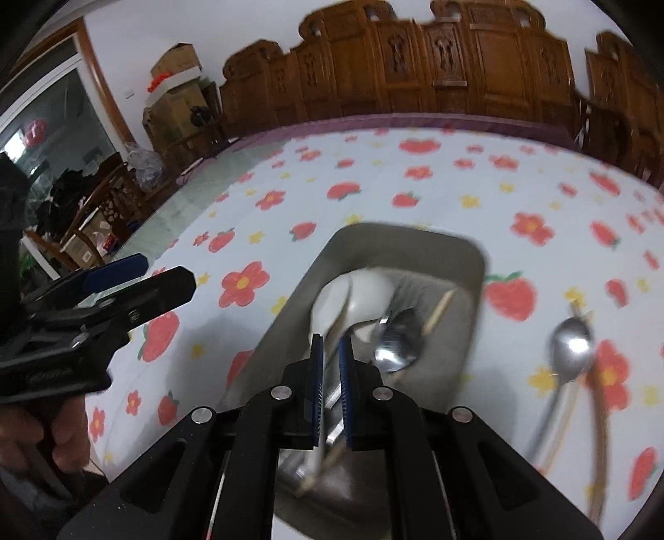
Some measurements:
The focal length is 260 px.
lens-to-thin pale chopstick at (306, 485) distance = 13 centimeters.
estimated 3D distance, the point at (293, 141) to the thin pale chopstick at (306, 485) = 73 centimeters.
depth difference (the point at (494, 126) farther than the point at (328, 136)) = 10 centimeters.
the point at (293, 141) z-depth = 63 centimeters.
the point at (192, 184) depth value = 69 centimeters.
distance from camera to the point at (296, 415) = 7 centimeters.
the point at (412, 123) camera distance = 82 centimeters.
